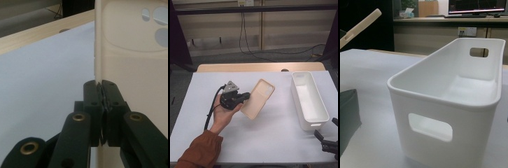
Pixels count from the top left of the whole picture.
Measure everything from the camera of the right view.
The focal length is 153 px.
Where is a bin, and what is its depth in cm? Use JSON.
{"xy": [453, 94], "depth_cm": 30.9}
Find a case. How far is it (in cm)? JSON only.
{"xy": [343, 38], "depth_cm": 26.7}
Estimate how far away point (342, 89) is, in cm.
34.4
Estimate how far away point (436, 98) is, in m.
0.116
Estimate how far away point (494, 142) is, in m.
0.203
